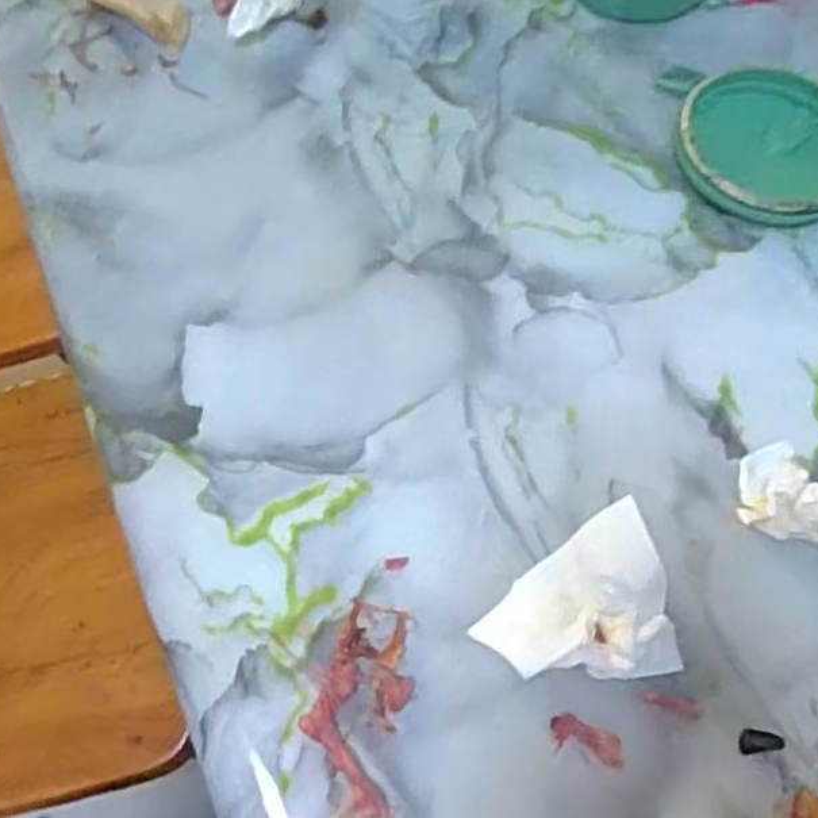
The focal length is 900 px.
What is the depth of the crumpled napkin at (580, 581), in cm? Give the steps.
Opposite edges: (467, 629), (675, 629)
Actual span ≈ 12.5 cm
Span in pixels = 675 − 467 = 208 px
Depth = focal length × actual span / span in pixels = 900 × 12.5 / 208 = 54.1 cm
